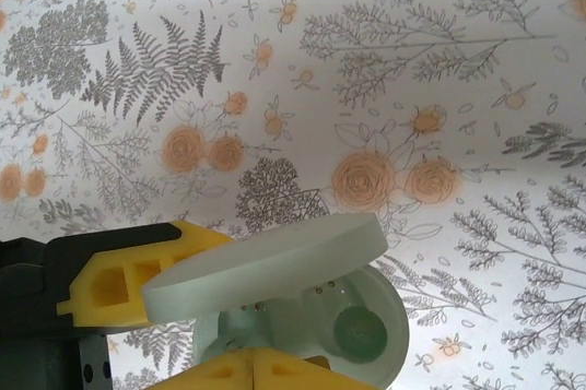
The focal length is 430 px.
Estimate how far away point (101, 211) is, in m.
0.377
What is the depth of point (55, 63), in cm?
43.6
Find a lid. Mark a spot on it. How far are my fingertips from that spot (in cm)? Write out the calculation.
Where the fingertips would meet: at (252, 368), depth ≈ 9.3 cm
Lid: at (285, 260), depth ≈ 8.3 cm
Ahead = object depth - fingertip depth = 8.3 - 9.3 = -1.0 cm
Right of the fingertips ≈ 0.6 cm
Down from the fingertips ≈ -2.5 cm
Total distance = sqrt(ahead^2 + right^2 + down^2) = sqrt((-1.0)^2 + 0.6^2 + (-2.5)^2) = 2.8 cm
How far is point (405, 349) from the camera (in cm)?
10.8
